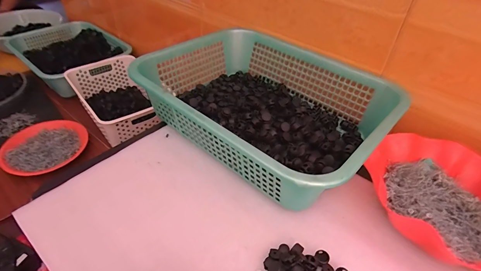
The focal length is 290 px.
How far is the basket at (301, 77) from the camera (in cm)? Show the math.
Endpoints: (150, 53), (338, 186)
Actual size ≈ 39.5 cm
Size in pixels = √((338 − 150)² + (186 − 53)²) = 230 px
Depth = focal length × actual size / size in pixels = 290 × 39.5 / 230 = 49.8 cm
